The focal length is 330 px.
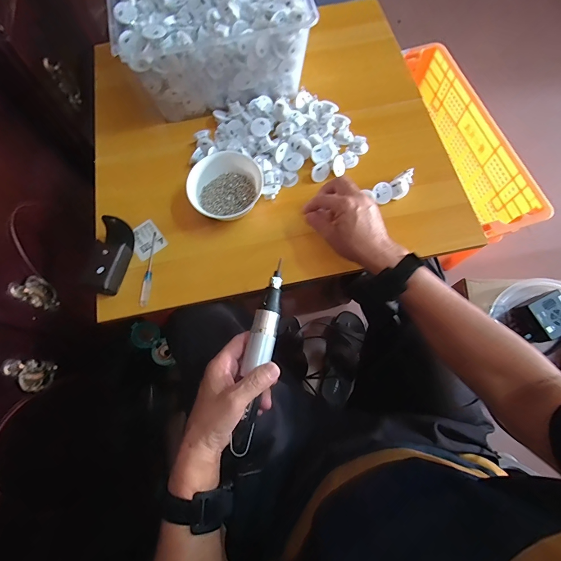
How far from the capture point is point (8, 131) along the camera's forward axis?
1.510 ft

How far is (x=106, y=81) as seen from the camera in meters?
0.624

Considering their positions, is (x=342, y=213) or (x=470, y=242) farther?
(x=470, y=242)

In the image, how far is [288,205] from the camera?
0.539 meters

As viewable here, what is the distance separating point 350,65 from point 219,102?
0.246 meters

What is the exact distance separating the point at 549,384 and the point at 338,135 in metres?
0.458

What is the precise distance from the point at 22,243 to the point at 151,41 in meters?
0.337

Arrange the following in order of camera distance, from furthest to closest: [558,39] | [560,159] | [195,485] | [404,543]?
[560,159], [558,39], [195,485], [404,543]

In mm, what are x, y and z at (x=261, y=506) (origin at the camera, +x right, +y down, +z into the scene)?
(-24, 289, 422)

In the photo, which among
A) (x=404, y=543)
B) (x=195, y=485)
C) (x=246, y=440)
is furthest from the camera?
(x=246, y=440)

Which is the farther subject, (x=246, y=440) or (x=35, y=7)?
(x=35, y=7)

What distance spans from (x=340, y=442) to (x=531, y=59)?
2.050 meters

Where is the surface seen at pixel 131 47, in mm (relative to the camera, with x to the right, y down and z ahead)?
(-212, -332, 468)

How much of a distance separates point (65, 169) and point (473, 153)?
95.7 centimetres

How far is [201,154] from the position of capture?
21.62 inches

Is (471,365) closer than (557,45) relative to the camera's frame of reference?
Yes

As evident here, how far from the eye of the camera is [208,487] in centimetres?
34.2

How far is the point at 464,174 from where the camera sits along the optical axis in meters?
0.934

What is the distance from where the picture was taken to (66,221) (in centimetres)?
57.4

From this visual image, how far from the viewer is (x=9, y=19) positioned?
43.8 centimetres

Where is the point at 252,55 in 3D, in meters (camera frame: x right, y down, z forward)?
(-0.042, -0.345, 0.505)

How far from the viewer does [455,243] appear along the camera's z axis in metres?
0.523

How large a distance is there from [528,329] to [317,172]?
0.487 meters
